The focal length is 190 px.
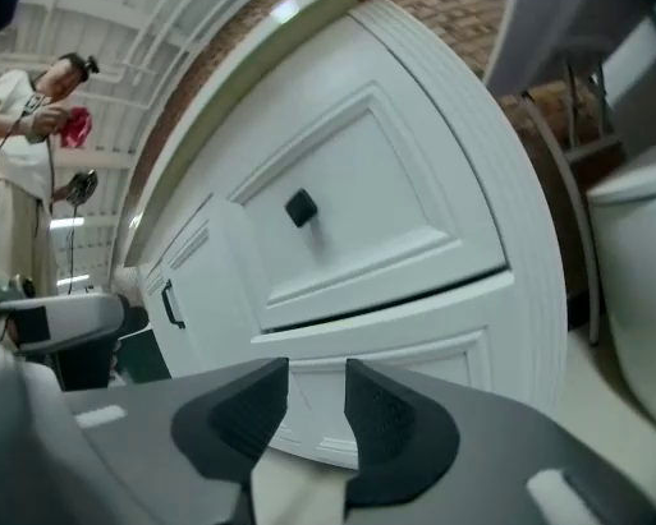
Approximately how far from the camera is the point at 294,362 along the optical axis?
215 mm

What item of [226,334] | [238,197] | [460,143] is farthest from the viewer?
[226,334]

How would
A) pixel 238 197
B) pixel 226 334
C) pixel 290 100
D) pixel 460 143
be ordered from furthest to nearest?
1. pixel 226 334
2. pixel 238 197
3. pixel 290 100
4. pixel 460 143

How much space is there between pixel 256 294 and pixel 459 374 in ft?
0.82

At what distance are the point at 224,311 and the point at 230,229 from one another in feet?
0.46

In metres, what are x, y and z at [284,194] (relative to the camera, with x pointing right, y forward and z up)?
(-0.048, 0.207, 0.077)

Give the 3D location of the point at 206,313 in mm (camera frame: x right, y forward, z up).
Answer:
(-230, 320, -98)

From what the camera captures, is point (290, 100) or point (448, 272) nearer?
point (448, 272)

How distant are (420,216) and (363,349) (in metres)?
0.13

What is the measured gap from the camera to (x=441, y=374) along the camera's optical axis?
14.9cm

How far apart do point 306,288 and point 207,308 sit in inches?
9.18

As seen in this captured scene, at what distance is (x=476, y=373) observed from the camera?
13.7 centimetres

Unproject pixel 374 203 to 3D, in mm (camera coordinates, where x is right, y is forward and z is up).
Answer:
(42, 170, 53)

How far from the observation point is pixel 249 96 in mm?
204

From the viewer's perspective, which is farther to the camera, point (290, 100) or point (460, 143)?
point (290, 100)

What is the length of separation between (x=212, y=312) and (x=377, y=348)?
290 millimetres

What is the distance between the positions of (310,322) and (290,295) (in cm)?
3.9

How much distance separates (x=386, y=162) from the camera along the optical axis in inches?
6.21

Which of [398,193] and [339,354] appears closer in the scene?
[398,193]

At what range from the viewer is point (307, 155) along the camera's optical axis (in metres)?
0.19

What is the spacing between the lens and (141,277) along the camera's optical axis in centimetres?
51.1

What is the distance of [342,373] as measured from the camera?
190mm

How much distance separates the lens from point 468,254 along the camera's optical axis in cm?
13.9
